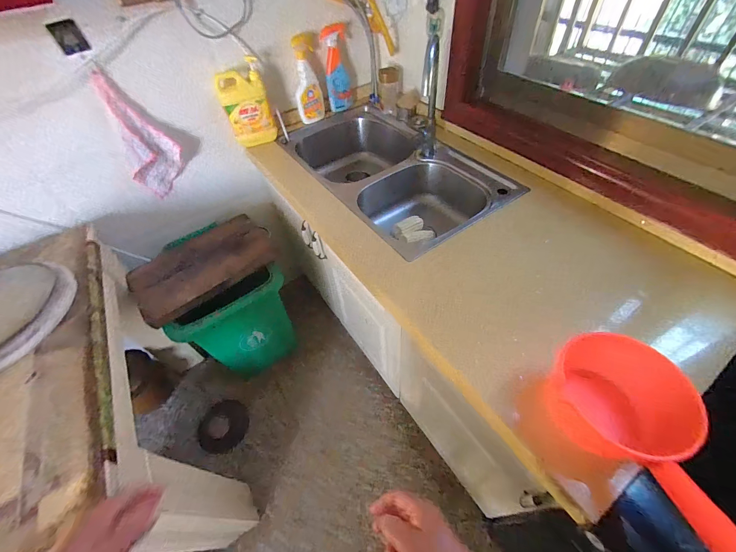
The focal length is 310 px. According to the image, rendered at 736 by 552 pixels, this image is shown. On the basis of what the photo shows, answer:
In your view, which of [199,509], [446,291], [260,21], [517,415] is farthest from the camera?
[199,509]

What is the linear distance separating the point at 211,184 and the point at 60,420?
845 millimetres

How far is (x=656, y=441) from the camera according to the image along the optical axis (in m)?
0.436

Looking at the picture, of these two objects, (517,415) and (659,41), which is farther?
(659,41)

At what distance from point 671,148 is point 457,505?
1.207 meters

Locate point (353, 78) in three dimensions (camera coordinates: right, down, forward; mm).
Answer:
(-57, -757, 1203)

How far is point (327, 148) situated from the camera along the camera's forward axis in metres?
1.188

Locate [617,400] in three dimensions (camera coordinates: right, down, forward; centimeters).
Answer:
(39.1, 19.6, 49.1)

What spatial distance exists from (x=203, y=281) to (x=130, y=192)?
376 millimetres

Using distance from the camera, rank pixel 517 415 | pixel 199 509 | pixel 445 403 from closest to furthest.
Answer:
pixel 517 415 < pixel 445 403 < pixel 199 509

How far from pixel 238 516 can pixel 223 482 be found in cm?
12.2

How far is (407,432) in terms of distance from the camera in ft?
3.957

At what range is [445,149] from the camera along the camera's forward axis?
3.419 ft

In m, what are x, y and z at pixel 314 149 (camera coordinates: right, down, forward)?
(-0.199, -0.470, 1.162)

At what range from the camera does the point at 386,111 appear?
48.07 inches

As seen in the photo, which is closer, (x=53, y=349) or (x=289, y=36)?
(x=53, y=349)

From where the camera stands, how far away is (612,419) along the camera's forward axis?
49.2 cm

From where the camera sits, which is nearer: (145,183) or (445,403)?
(445,403)

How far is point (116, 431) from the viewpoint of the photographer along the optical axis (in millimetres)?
625

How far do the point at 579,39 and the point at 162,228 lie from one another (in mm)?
1767

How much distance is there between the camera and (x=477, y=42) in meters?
0.893

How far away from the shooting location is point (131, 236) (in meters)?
1.117

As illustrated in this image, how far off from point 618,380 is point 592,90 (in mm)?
1017
